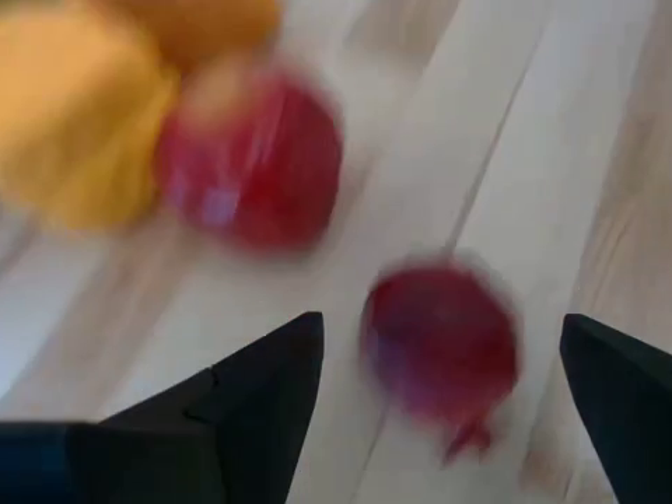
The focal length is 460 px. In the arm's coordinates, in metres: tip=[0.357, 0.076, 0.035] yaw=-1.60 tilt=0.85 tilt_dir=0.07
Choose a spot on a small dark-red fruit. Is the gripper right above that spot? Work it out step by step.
Small dark-red fruit: pixel (440, 347)
Where the gripper would land: (445, 340)
Gap right in the image ≈ -0.001 m
Gap up in the image ≈ -0.002 m
Image right, in the arm's axes = (cos(yaw), sin(yaw)) = (cos(-1.60), sin(-1.60)) = (-0.029, -1.000)
Image up, in the arm's axes = (-sin(yaw), cos(yaw)) = (1.000, -0.029)
Move = gap right * image right + gap up * image up = -0.001 * (-0.029, -1.000) + (-0.002) * (1.000, -0.029) = (-0.002, 0.001) m
Goal = tip + move = (0.357, 0.076) + (-0.002, 0.001) = (0.355, 0.077) m
Distance to move = sqrt((-0.002)^2 + 0.001^2) = 0.002 m
Lined up (within 0.02 m)? 0.002 < 0.02, so yes
